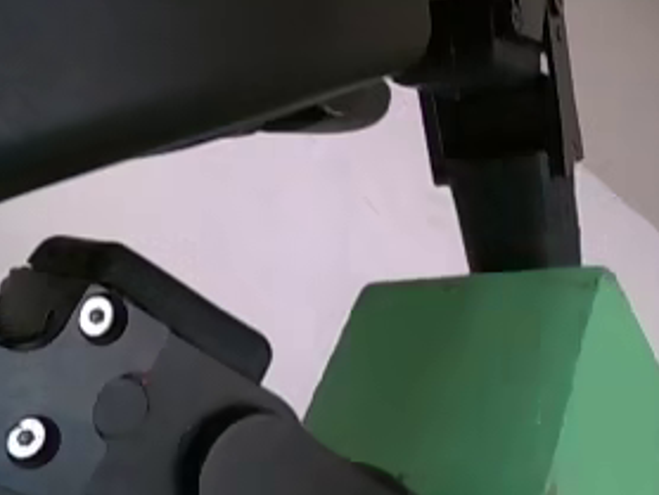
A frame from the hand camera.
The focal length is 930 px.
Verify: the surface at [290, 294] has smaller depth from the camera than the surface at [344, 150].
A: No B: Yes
B
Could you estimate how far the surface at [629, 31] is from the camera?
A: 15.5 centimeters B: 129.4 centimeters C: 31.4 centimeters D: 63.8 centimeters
D
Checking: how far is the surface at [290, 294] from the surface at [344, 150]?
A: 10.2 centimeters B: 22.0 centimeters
A
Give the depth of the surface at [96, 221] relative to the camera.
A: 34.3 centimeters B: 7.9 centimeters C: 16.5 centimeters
A
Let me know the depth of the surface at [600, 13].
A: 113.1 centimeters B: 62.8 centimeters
B
